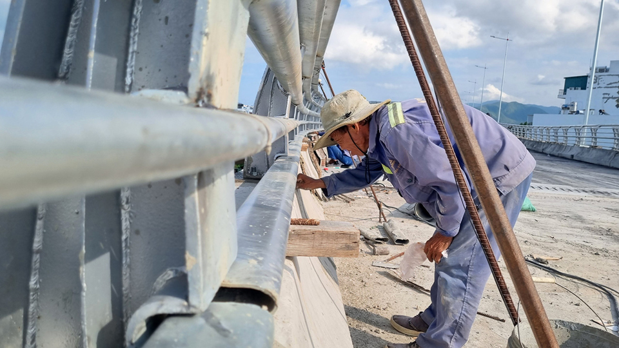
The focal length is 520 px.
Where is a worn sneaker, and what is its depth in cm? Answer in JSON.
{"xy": [409, 325], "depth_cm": 236.0}
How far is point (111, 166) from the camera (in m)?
0.617
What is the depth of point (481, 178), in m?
1.390
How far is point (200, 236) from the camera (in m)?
0.855
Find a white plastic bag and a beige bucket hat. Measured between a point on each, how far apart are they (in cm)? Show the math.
White plastic bag: pixel (414, 259), depth ~ 235.7 cm
Beige bucket hat: pixel (344, 113), depth ~ 207.9 cm
Gap across the image ~ 71.1 cm
Depth gap = 235.7 - 207.9 = 27.8 cm
Distance = sqrt(gap across the image**2 + depth gap**2) = sqrt(71.1**2 + 27.8**2) = 76.3 cm
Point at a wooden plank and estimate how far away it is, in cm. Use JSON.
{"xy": [324, 240], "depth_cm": 169.9}
